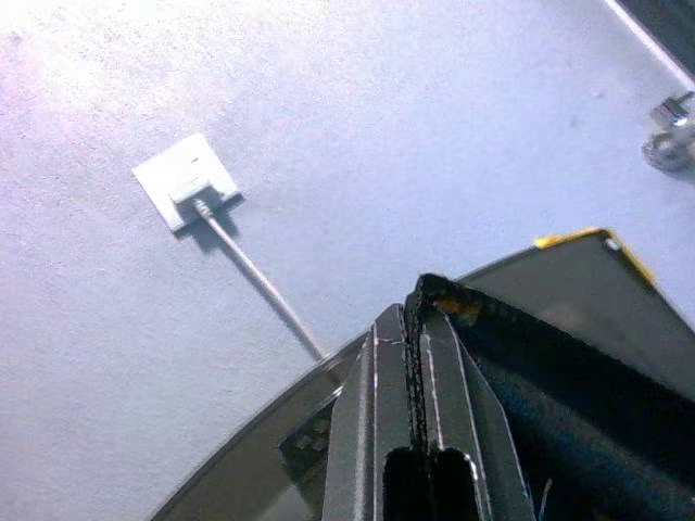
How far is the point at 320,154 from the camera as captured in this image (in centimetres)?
47.0

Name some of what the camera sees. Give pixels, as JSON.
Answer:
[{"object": "cable", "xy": [248, 263]}]

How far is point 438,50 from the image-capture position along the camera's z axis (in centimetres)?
52.7

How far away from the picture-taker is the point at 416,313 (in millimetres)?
93

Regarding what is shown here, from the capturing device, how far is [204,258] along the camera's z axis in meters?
0.426

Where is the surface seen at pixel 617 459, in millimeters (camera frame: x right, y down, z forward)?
(63, 48, 104)

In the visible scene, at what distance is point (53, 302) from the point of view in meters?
0.407

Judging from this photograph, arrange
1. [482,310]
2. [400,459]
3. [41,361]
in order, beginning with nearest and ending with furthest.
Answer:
[400,459] → [482,310] → [41,361]

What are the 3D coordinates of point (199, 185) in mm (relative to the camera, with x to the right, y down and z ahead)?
(-152, -74, 443)

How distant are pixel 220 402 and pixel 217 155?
24.4cm

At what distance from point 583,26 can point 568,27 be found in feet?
0.069

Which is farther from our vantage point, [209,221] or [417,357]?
[209,221]

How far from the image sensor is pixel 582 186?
0.499 m

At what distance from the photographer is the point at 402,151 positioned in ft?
1.584

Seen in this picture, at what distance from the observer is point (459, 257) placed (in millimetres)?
456

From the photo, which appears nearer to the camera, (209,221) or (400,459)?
(400,459)

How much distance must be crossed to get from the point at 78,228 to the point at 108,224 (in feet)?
0.090

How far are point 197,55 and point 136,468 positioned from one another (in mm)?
422
